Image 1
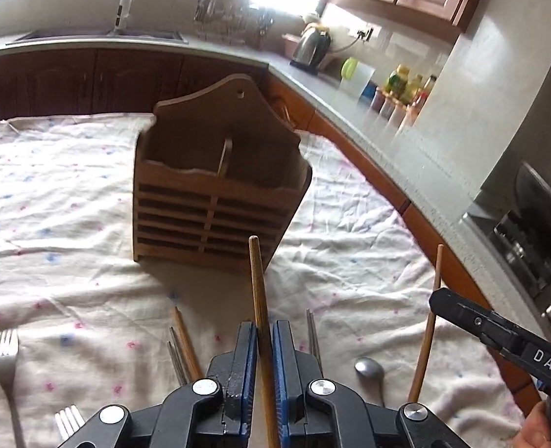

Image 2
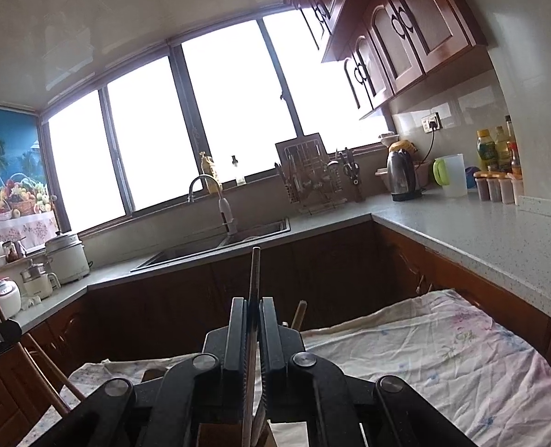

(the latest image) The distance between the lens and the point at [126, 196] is 191.4 cm.
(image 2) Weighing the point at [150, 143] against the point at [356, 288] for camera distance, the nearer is the point at [356, 288].
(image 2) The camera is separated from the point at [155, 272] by 119.4 cm.
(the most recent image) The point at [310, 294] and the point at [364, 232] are 35.0 cm apart.
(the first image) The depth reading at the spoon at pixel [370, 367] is 28.0 cm.
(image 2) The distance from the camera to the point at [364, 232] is 114.5 cm.
